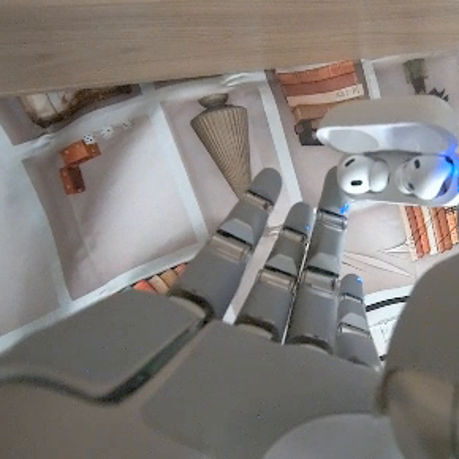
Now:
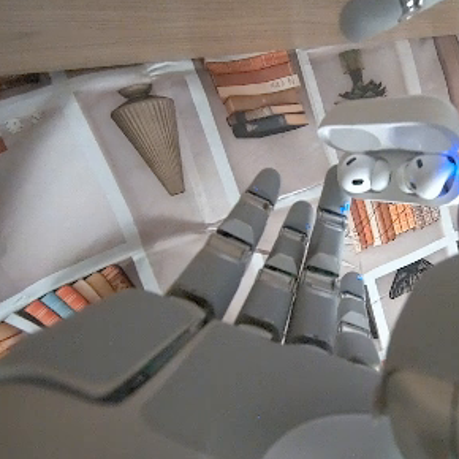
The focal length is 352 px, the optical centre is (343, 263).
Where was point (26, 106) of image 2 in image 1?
[118, 115]
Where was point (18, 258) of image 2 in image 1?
[104, 253]
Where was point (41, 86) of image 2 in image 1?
[133, 96]
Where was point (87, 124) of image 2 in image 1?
[170, 131]
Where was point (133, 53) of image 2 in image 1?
[213, 65]
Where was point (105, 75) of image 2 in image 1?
[188, 85]
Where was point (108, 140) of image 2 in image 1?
[187, 146]
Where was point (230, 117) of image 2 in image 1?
[297, 126]
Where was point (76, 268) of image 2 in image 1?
[153, 264]
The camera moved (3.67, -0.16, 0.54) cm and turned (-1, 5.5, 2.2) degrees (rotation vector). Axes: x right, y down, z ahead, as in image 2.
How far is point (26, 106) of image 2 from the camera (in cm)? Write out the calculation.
In image 1: (118, 115)
Lens distortion: small, but non-square pixels can throw off triangulation
Estimated depth ≈ 42.4 cm
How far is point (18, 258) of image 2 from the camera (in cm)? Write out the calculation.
In image 1: (104, 253)
Lens distortion: small
Corrected for the turn = (104, 253) rotated by (1, -5.5, -2.2) degrees = (51, 256)
Shift in x = 51 - 18 = 33 px
Pixels from centre = 51 - 343 = -292 px
Depth = (focal length · move right - pixels from centre · move ahead) / shift = (352 · 3.67 - (-292) · 0.54) / 33 = (1291.84 - (-157.68)) / 33 = 1449.52 / 33 = 43.9 cm
